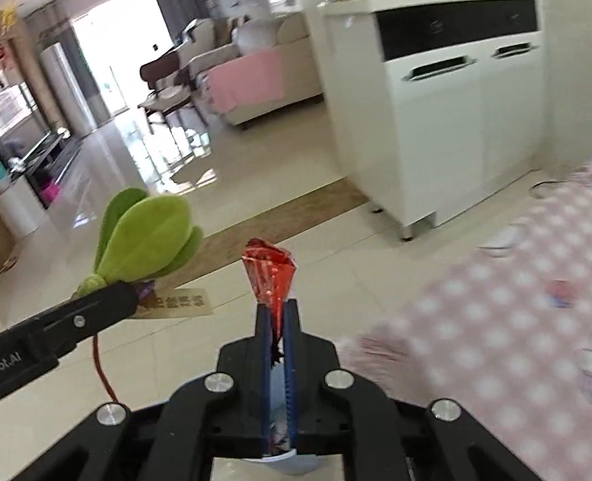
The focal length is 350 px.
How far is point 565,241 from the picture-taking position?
0.217m

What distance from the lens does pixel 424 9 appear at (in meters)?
0.778

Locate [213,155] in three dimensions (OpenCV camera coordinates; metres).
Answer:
(-0.596, -0.611, 2.405)

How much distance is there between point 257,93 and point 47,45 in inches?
169.42

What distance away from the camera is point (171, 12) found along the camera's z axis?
437.7 cm

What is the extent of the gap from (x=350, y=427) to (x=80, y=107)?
579.8cm

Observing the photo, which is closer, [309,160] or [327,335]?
[327,335]

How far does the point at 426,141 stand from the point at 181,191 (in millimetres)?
1557

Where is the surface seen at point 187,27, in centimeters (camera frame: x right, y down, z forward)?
(-161.9, -326.1, 438.3)

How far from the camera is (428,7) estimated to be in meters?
0.777

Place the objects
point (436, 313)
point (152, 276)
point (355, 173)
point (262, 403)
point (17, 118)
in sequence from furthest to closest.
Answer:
point (17, 118)
point (355, 173)
point (436, 313)
point (152, 276)
point (262, 403)

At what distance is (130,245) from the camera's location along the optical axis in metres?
0.158

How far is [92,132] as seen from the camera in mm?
4545

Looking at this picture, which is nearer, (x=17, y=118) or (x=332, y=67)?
(x=332, y=67)

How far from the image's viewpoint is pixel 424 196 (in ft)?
3.835

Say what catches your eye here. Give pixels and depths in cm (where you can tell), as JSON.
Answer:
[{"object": "red foil wrapper", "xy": [269, 270], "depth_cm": 13.9}, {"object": "white cabinet", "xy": [454, 121], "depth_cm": 102.4}, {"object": "tabletop", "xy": [578, 300]}]

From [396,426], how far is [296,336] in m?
0.045

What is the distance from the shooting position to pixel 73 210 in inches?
95.35
